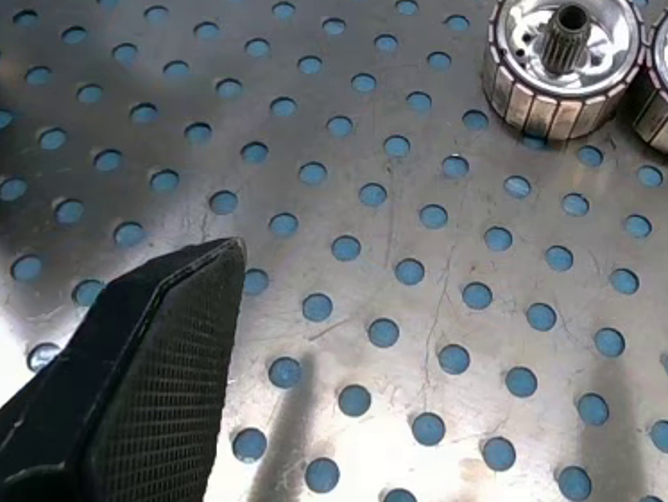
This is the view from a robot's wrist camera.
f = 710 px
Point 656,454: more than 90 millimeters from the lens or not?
yes

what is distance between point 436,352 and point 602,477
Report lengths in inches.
1.6 inches

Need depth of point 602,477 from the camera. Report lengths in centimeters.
13.8 centimeters

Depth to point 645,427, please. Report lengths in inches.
5.6 inches

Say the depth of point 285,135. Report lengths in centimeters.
17.5 centimeters

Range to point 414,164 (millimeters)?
170 millimeters

